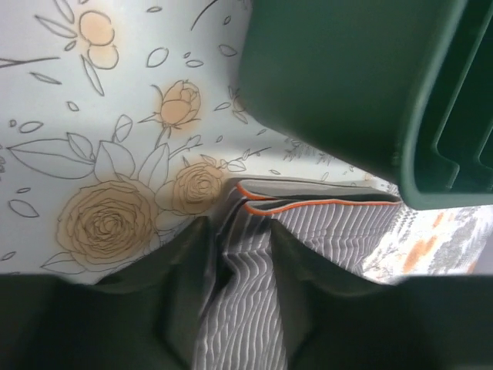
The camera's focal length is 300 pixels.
Say right or left: where are the gripper jaws relative to the green bin near (380, 82) in the photo?
Answer: left
Is the striped cloth near (240, 334) more than 0.2 metres distant from the gripper fingertips along a straight line? (yes/no)
Answer: no
With respect to the picture, does the green bin near (380, 82) head down or up to reach the striped cloth near (240, 334)?
Answer: down
Which way does the striped cloth near (240, 334) need to move relative to the camera to reach the green bin near (380, 82), farther or closer?
Answer: closer
